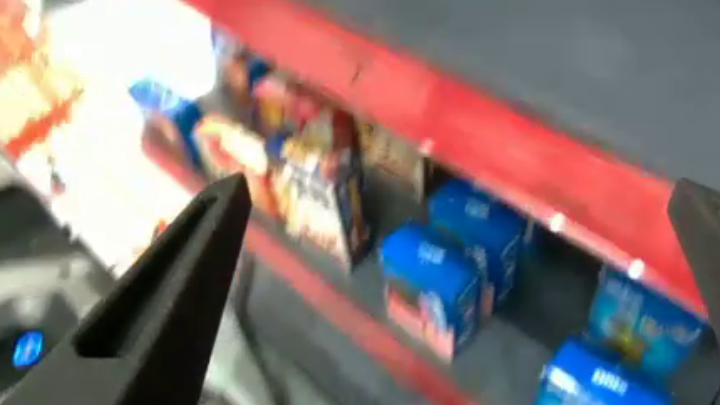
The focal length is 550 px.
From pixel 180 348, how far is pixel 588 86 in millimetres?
210

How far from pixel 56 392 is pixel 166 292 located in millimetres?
21

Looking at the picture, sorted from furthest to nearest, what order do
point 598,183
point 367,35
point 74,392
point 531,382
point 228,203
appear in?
point 531,382, point 367,35, point 598,183, point 228,203, point 74,392

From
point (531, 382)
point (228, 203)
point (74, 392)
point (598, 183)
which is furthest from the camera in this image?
point (531, 382)

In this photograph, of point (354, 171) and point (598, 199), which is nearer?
point (598, 199)

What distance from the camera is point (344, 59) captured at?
306mm

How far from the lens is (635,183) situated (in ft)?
0.689

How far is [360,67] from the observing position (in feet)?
0.981

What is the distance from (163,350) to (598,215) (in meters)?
0.196

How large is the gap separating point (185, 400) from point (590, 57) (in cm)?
23.0

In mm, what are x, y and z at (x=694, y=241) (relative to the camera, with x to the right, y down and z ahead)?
(68, 8, 103)

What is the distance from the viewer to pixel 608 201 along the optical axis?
22.1cm

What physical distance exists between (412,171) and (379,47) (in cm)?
35.9

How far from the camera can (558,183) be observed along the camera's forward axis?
23.7cm

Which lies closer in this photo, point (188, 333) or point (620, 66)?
point (188, 333)

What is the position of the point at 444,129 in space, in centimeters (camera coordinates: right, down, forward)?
(4.3, -3.7, 27.2)

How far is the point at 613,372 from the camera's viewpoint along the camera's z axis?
412 mm

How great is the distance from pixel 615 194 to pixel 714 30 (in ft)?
0.347

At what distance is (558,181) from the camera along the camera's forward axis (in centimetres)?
23.6

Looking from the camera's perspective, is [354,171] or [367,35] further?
[354,171]

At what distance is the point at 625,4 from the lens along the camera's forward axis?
0.267 meters

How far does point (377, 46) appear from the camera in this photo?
0.285 metres

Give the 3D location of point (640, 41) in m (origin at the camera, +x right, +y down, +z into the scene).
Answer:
(0.135, -0.078, 0.249)
